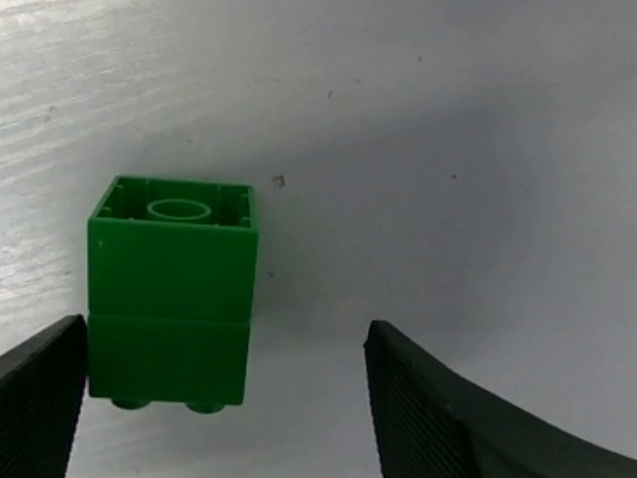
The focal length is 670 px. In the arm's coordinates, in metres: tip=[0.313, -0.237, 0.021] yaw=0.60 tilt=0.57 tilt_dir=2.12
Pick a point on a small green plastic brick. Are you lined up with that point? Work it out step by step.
Small green plastic brick: pixel (172, 254)
Going straight down, the gripper lands at: (224, 330)
Error right in the image: about -0.009 m
Error up in the image: about 0.024 m
Image right, in the arm's axes = (cos(yaw), sin(yaw)) = (cos(0.60), sin(0.60)) = (0.825, 0.565)
Image up, in the arm's axes = (-sin(yaw), cos(yaw)) = (-0.565, 0.825)
Move = error right * image right + error up * image up = -0.009 * (0.825, 0.565) + 0.024 * (-0.565, 0.825) = (-0.021, 0.015) m
New position = tip + move = (0.313, -0.237) + (-0.021, 0.015) = (0.292, -0.222) m
Length of the move = sqrt((-0.021)^2 + 0.015^2) = 0.026 m
Lined up (within 0.02 m)? 0.026 >= 0.02, so no
